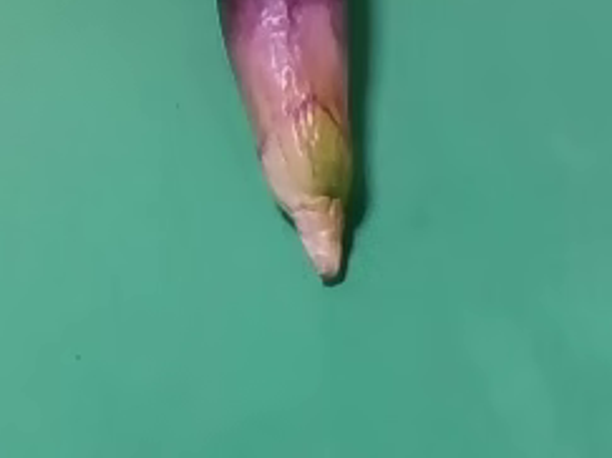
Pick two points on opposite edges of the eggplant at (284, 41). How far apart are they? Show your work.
True span ~ 3.6 cm
Edges: (226, 42), (347, 40)
Span in pixels = sqrt((347 - 226)**2 + (42 - 40)**2) = 121 px
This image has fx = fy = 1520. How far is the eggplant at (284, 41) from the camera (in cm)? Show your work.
Distance from the camera = focal length * true span / span in pixels = 1520 * 3.6 / 121 = 45.2 cm
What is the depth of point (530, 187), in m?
0.449
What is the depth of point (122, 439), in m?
0.397
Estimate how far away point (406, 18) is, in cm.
48.4
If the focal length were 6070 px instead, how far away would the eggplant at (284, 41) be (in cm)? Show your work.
Distance from the camera = focal length * true span / span in pixels = 6070 * 3.6 / 121 = 180.6 cm
